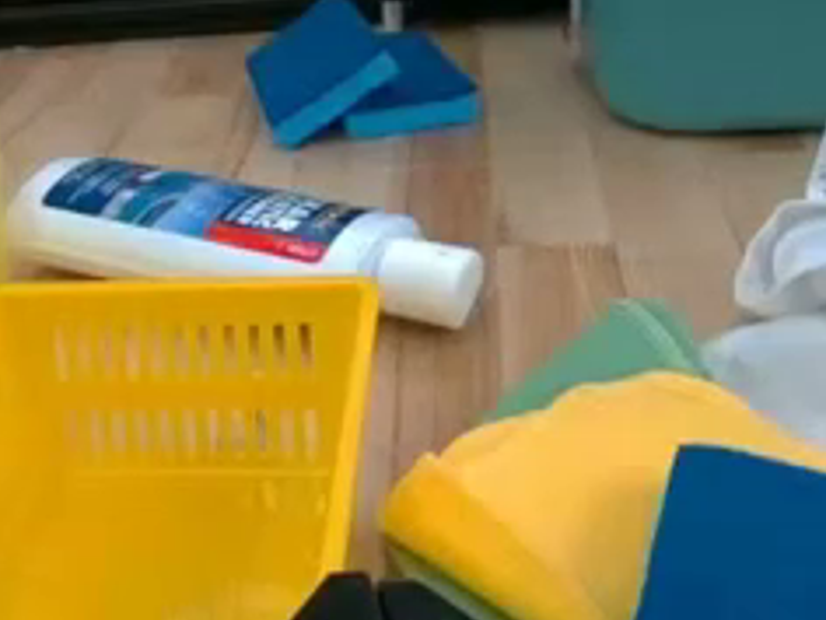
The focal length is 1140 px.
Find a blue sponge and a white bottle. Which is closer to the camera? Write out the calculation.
Blue sponge: pixel (323, 61), depth: about 54.7 cm
White bottle: pixel (120, 218), depth: about 41.5 cm
Compare the depths: 41.5 < 54.7
Closer: white bottle
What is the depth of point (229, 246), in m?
0.393
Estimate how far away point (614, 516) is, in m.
0.289
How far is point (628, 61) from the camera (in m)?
0.491
